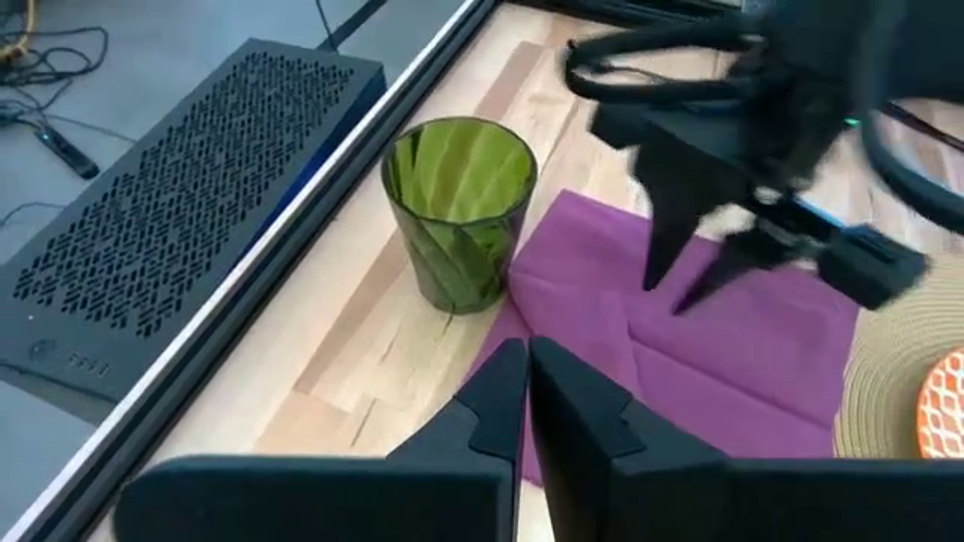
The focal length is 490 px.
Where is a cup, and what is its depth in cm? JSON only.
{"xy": [460, 163], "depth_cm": 32.2}
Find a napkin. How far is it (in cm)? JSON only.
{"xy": [731, 366], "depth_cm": 33.3}
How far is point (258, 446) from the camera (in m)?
0.298
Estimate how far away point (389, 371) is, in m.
0.329
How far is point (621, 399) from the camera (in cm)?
7.4
